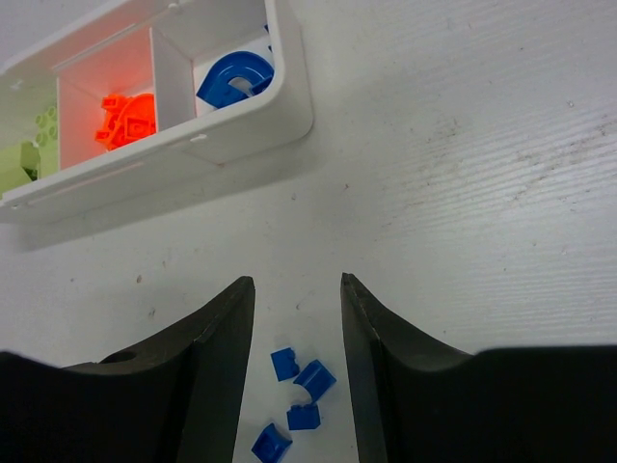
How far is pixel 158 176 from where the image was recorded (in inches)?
9.36

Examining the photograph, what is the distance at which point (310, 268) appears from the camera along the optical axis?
216mm

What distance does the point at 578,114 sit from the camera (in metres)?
0.173

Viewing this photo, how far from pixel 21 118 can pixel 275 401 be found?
0.977 ft

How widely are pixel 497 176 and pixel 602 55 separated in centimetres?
6.9

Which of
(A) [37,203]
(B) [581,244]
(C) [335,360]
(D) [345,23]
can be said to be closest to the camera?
(B) [581,244]

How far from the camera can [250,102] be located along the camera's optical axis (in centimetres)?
16.8

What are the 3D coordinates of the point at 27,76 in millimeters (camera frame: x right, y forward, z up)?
(-195, 259, 108)

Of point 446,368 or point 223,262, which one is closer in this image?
point 446,368

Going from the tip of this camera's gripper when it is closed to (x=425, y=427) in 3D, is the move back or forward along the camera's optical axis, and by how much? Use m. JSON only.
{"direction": "back", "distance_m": 0.099}

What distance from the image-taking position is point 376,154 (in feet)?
0.685

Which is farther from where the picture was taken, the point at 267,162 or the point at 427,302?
the point at 267,162

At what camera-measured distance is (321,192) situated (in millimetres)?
219

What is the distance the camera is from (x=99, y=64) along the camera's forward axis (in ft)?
0.832

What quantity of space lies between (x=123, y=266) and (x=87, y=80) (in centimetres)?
13.5

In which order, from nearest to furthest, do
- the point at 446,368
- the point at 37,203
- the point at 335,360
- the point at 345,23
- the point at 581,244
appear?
the point at 446,368
the point at 581,244
the point at 335,360
the point at 345,23
the point at 37,203

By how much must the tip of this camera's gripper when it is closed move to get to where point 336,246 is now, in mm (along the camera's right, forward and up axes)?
(20, 63, 12)

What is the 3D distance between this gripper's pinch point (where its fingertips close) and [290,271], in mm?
72

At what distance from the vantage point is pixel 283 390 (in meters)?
0.214

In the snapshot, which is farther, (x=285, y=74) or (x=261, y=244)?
(x=261, y=244)

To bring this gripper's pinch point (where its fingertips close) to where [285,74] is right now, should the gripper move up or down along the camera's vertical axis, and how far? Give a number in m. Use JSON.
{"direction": "up", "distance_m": 0.089}

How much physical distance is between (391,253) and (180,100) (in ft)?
0.531

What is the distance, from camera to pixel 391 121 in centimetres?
20.8

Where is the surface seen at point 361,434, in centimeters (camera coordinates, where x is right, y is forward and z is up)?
(1.2, 8.9, -4.7)

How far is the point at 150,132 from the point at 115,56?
0.055m

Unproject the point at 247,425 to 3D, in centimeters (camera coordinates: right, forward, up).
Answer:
(-3.7, 22.1, -11.2)
